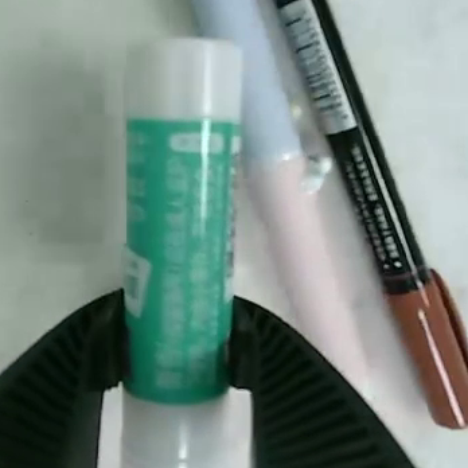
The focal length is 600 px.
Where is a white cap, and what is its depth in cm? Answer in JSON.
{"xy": [171, 441], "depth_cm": 13.0}
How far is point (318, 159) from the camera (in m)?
0.169
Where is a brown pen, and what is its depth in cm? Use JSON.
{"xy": [420, 297], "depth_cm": 17.0}
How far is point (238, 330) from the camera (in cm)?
12.8
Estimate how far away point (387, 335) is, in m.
0.180
